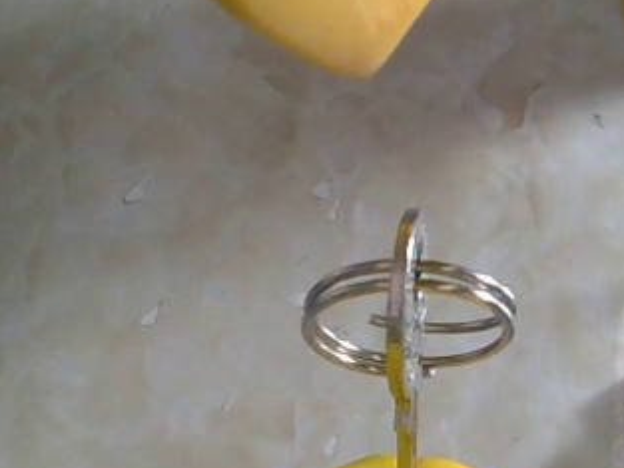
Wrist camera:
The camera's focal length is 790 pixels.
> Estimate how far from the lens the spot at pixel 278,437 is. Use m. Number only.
0.276
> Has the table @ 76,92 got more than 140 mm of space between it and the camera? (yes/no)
Yes.
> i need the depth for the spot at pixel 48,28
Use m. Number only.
0.350
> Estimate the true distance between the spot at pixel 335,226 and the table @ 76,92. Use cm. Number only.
12.3
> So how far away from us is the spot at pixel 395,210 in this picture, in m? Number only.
0.315
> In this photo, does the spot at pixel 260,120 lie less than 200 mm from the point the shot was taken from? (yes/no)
No.
